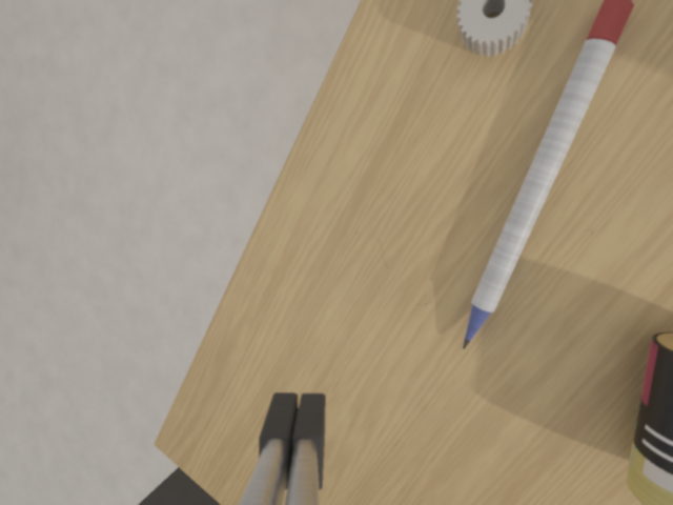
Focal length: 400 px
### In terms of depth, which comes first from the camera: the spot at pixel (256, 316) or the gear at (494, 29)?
the gear at (494, 29)

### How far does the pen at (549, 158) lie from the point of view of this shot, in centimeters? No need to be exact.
16 cm

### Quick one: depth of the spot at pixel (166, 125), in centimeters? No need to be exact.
96 cm

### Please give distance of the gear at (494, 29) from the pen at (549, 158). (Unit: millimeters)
52 mm

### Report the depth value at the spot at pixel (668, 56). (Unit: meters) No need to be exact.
0.15 m

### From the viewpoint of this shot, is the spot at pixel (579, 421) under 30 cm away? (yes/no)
yes

